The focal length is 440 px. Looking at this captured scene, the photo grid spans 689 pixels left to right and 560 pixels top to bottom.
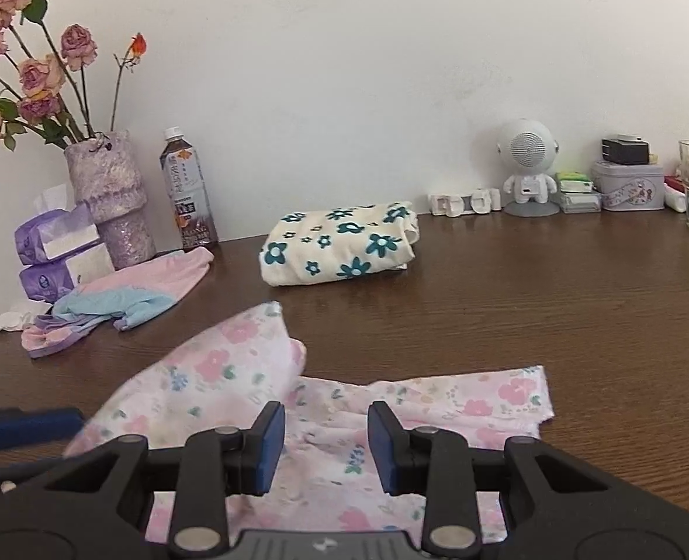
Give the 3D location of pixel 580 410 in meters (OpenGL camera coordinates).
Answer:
(0.130, -0.069, -0.208)

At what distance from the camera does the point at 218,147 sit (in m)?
0.687

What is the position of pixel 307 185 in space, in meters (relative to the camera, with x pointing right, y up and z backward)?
(-0.059, 0.152, -0.687)

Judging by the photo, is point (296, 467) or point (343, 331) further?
point (343, 331)

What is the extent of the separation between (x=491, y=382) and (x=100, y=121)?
0.802 metres

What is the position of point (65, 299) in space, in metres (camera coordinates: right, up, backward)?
(-0.385, -0.022, -0.514)

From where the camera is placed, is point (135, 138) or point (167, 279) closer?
point (167, 279)

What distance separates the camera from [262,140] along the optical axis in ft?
2.205

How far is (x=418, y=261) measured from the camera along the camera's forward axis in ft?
1.521

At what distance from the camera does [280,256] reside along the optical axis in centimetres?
44.6

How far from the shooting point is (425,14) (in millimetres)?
549

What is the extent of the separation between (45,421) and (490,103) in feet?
2.099

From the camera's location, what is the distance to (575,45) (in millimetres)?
515

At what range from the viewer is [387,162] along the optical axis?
64.9cm

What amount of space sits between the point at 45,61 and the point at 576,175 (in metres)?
0.814

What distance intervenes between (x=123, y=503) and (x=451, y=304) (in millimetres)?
324

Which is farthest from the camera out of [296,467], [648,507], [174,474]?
[296,467]

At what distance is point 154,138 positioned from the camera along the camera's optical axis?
2.294 ft

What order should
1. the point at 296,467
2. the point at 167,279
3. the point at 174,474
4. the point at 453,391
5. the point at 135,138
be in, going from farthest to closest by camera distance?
the point at 135,138
the point at 167,279
the point at 453,391
the point at 296,467
the point at 174,474

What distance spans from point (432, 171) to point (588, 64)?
307 millimetres

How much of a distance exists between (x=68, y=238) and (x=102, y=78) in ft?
1.135

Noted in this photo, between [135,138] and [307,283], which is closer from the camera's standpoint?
[307,283]

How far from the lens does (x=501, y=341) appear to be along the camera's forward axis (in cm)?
29.0
